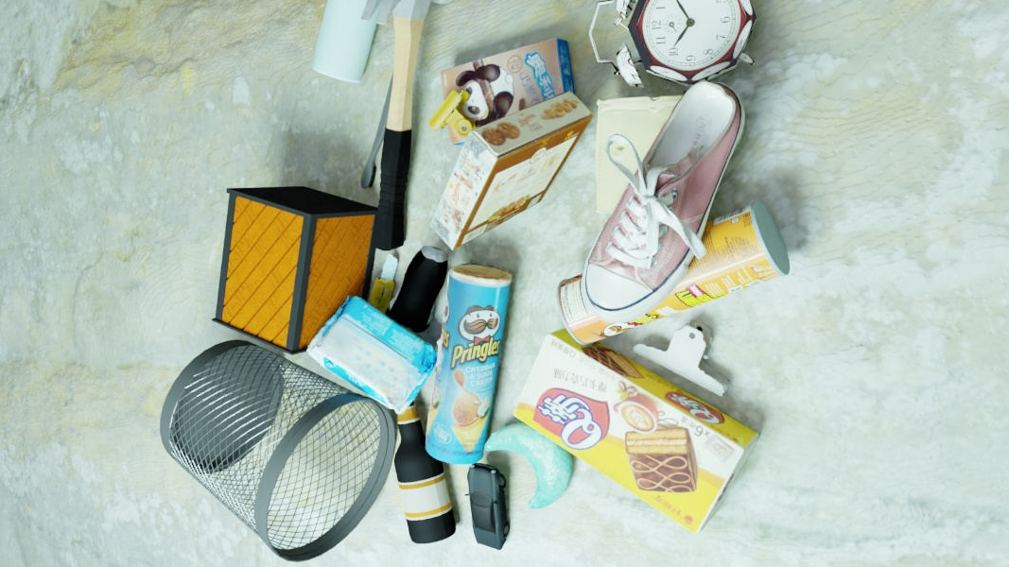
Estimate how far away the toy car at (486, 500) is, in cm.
103.7
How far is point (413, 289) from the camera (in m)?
0.994
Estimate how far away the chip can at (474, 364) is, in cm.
101.7
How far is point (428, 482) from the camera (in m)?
1.052
